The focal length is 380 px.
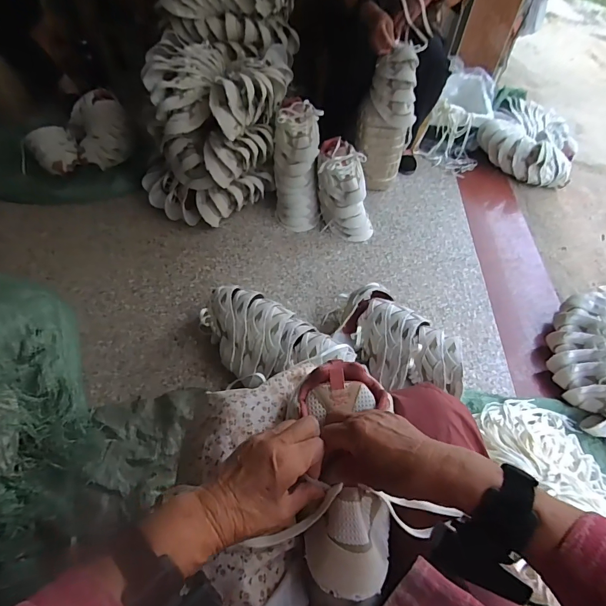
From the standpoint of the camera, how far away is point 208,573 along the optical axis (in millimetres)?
328

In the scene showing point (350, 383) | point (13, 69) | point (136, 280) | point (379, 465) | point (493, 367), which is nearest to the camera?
point (379, 465)

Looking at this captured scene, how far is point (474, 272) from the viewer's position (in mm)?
1204

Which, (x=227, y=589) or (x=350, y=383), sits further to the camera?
(x=350, y=383)

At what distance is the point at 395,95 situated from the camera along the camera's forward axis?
1.208 meters

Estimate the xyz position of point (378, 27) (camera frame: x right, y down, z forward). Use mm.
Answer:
(233, -856, 1172)

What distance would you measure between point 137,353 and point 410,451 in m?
0.825

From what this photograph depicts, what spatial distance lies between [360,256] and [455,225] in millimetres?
397

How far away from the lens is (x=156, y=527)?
0.281 meters

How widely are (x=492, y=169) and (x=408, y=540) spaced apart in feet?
5.407

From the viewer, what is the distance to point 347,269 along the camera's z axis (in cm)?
118.7

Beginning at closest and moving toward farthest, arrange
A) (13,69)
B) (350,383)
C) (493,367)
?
(350,383), (493,367), (13,69)

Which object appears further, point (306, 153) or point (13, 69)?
point (13, 69)

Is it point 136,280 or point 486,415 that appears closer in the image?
point 486,415

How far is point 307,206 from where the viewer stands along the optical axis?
4.225 feet

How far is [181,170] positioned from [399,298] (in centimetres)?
80.3

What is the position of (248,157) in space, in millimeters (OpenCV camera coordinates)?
(-172, -458, 1191)

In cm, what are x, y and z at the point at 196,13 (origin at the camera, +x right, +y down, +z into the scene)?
(-36.0, -98.4, 128.1)

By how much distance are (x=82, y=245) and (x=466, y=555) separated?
4.194 ft

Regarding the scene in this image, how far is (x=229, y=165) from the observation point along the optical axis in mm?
1168

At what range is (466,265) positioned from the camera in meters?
1.223

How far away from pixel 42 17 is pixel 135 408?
73.04 inches

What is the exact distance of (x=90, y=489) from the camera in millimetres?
717
